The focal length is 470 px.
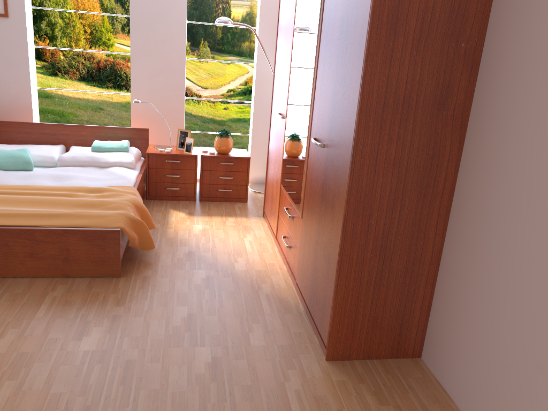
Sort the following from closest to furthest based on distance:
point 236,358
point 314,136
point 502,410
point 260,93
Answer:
point 502,410
point 236,358
point 314,136
point 260,93

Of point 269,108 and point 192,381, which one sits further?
point 269,108

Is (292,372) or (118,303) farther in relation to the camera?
(118,303)

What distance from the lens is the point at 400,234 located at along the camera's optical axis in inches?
79.2

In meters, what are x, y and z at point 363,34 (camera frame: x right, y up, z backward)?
(0.34, 0.65, -1.80)

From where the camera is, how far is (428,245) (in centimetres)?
205

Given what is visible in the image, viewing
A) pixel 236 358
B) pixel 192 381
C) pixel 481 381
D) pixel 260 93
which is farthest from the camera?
pixel 260 93

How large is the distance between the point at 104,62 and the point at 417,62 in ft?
18.1

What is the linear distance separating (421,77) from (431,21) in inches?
8.0

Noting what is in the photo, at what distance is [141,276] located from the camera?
2.79 meters

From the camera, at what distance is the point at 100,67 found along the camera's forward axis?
636 centimetres

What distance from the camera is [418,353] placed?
7.30 ft

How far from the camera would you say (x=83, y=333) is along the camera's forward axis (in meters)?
2.21

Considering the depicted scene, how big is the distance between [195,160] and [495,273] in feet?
9.64

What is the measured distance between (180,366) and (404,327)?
1014 millimetres

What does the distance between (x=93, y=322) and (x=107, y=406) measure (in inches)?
24.1

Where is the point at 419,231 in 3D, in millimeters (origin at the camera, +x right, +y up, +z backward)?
(622, -111, -2023)

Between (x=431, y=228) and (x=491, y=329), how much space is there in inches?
18.8

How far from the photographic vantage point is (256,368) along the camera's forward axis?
2060 millimetres

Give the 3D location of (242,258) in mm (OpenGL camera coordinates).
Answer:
(-209, -352, -3165)

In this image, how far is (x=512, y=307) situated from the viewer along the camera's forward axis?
162cm

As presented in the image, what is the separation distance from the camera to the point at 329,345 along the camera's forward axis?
2127 millimetres

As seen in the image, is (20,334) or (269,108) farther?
(269,108)
